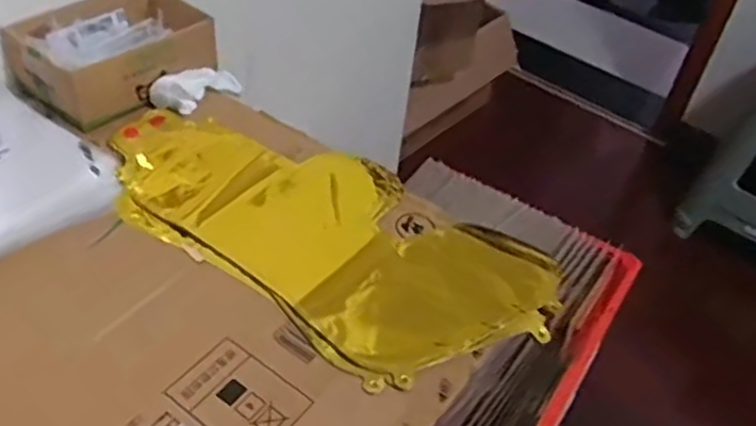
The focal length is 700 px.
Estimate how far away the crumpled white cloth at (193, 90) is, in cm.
76.8
